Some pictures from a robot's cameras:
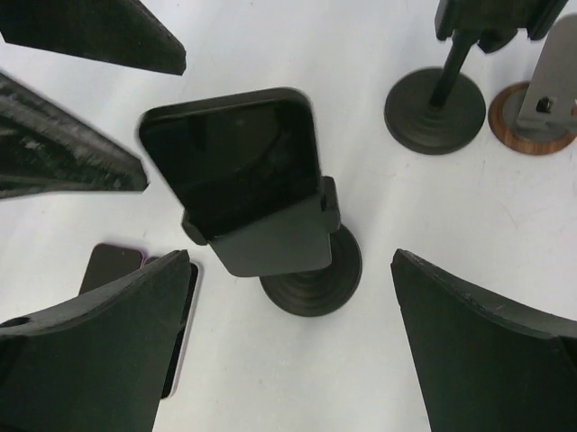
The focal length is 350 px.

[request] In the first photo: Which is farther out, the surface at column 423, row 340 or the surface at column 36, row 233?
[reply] The surface at column 36, row 233
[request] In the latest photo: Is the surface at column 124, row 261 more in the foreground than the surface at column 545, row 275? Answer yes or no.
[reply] No
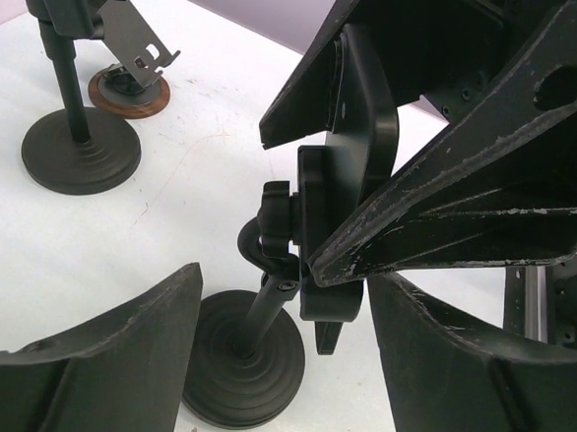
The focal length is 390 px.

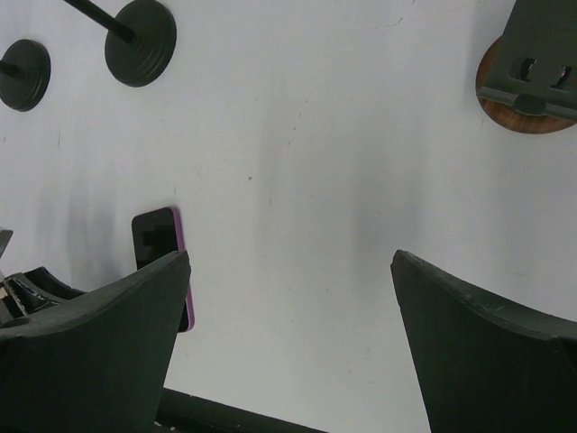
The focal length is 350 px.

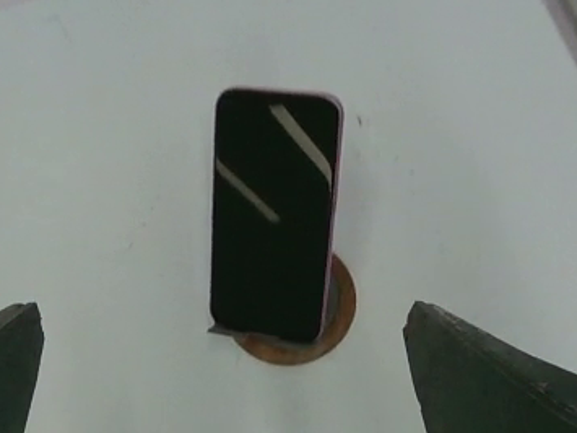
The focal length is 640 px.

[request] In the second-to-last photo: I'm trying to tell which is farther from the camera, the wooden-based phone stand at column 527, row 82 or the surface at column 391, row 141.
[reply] The surface at column 391, row 141
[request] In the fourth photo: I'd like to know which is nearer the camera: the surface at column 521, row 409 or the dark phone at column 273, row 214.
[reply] The surface at column 521, row 409
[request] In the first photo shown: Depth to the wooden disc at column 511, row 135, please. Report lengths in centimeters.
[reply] 38.7 centimeters
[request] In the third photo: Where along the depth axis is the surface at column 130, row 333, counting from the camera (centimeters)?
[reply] 9.8 centimeters
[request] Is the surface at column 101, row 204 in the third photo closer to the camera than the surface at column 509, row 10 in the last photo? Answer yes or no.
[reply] Yes
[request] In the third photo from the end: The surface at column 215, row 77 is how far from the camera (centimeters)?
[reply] 52.5 centimeters
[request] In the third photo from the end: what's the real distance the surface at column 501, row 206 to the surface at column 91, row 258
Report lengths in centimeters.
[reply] 33.9 centimeters
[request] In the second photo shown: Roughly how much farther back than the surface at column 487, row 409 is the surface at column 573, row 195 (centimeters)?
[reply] 4.4 centimeters
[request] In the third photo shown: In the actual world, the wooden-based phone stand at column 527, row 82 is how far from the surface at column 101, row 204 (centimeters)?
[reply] 48.7 centimeters
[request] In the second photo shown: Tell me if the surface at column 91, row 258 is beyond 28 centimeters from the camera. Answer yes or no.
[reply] Yes
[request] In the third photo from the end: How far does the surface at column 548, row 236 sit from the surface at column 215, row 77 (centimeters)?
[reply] 48.7 centimeters
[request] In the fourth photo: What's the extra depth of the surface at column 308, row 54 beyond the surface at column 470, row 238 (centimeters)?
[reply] 9.4 centimeters
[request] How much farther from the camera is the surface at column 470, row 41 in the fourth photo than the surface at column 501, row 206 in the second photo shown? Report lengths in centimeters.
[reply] 42.9 centimeters
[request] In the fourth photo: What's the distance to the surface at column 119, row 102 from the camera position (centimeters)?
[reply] 54.8 centimeters
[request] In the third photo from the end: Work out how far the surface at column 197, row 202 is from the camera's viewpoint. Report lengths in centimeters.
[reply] 40.7 centimeters
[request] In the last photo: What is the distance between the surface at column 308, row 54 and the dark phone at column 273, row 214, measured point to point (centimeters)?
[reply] 23.8 centimeters
